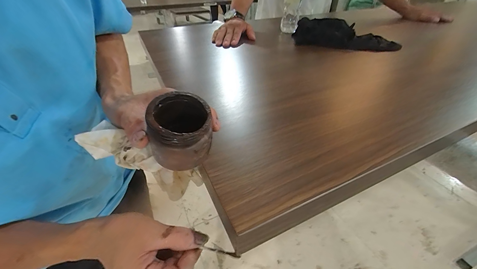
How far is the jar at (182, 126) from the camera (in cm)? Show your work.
Edges: (177, 90), (177, 171)
True size ~ 7.5 cm
Size in the image = 171 - 90 = 81 px
Focal length ~ 210 px
Depth = focal length * true size / size in the image = 210 * 7.5 / 81 = 19.4 cm
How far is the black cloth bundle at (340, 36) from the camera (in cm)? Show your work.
Edges: (291, 36), (401, 45)
True size ~ 34.3 cm
Size in the image = sqrt((401 - 291)**2 + (45 - 36)**2) = 110 px
Depth = focal length * true size / size in the image = 210 * 34.3 / 110 = 65.5 cm
